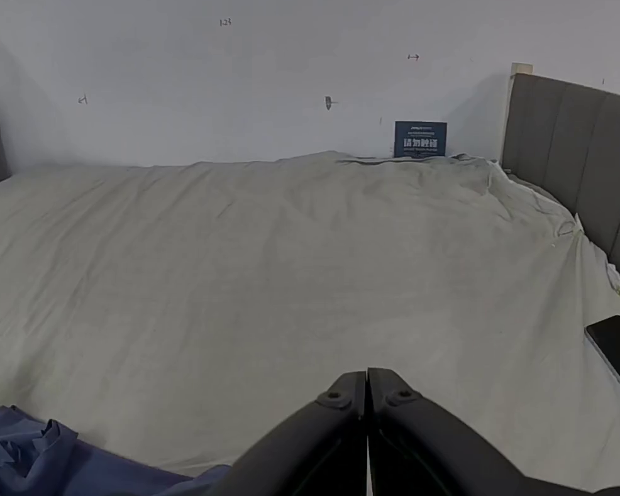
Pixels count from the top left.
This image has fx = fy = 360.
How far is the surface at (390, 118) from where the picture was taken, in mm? roughly 1100 mm
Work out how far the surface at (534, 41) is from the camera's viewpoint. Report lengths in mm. roughly 885 mm
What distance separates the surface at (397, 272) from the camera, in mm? roughly 552 mm
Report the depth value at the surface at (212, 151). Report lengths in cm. roughly 122.6 cm
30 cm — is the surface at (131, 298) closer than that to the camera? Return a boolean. false
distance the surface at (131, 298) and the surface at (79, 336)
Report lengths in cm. roughly 10.8 cm
